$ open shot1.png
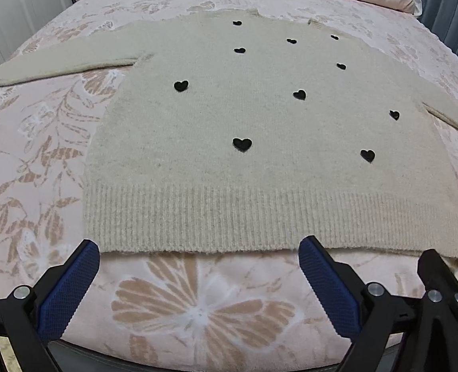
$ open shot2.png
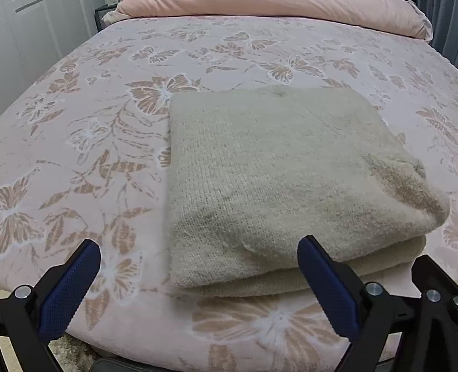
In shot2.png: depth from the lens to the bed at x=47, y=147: 29 cm
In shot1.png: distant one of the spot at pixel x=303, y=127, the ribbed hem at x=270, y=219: the spot at pixel x=303, y=127
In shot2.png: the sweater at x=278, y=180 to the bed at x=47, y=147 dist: 33 cm
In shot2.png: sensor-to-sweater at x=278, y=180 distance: 18 cm
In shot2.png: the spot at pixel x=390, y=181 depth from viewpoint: 19 cm
